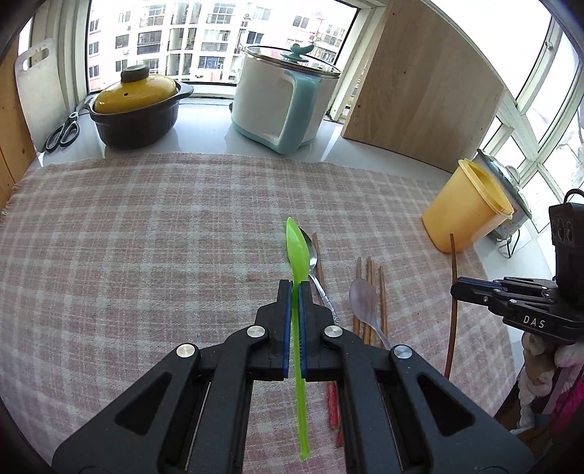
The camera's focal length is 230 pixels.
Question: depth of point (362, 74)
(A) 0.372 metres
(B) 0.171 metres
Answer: A

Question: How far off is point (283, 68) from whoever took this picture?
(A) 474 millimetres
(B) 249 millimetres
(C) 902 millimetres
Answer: B

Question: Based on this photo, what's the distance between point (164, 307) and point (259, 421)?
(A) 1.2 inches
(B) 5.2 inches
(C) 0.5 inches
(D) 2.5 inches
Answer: B

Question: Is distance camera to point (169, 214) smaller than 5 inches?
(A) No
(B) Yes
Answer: A

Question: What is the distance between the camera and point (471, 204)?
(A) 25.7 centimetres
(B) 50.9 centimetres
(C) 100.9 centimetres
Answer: A

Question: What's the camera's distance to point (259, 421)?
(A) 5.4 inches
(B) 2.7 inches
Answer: A

